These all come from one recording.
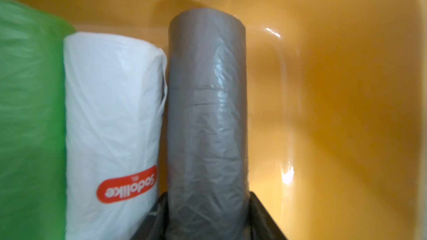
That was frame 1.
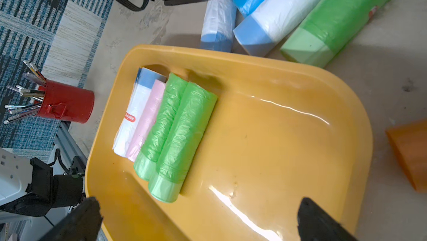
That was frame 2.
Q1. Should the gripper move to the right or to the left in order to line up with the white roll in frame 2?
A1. Right.

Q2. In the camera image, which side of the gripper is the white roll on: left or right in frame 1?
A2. Left.

